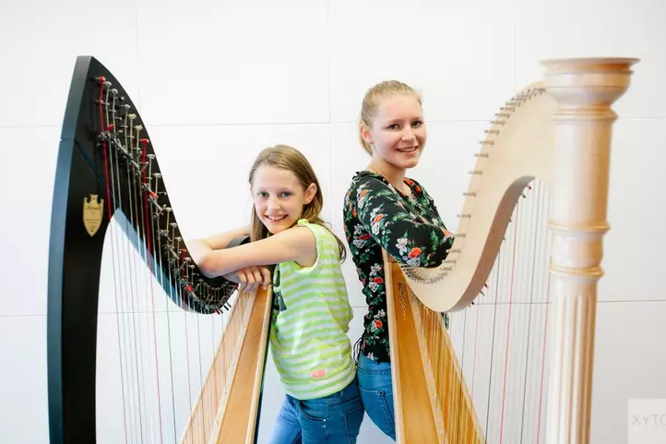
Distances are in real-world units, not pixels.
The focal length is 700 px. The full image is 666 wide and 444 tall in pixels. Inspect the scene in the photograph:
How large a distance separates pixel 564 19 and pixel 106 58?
156 centimetres

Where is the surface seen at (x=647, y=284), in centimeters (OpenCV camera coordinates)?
(113, 23, 252)

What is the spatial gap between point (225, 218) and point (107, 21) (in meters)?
0.77

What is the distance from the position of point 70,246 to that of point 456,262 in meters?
0.56

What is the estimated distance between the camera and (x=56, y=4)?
2351mm

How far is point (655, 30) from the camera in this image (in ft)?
7.92

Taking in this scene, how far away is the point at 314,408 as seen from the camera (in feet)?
6.01

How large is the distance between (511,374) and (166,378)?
4.09 ft

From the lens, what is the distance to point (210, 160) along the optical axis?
8.03 feet

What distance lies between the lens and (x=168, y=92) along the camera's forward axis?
2399 mm

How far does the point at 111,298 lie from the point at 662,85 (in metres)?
2.07

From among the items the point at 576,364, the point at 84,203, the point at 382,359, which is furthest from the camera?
the point at 382,359

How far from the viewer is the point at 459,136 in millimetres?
2435

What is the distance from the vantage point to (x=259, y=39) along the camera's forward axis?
7.84 feet

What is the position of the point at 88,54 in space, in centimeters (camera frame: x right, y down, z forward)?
(-83, -57, 238)

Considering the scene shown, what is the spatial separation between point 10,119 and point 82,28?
0.40 metres

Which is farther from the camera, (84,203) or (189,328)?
(189,328)

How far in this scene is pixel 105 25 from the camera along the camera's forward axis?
236 cm

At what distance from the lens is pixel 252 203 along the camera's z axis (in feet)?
8.16

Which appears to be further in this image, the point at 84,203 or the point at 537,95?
the point at 84,203

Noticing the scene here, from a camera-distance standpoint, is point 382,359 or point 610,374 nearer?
point 382,359

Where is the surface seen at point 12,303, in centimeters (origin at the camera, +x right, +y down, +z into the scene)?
(-112, 28, 246)

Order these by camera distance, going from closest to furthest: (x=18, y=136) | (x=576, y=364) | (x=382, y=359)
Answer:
(x=576, y=364)
(x=382, y=359)
(x=18, y=136)
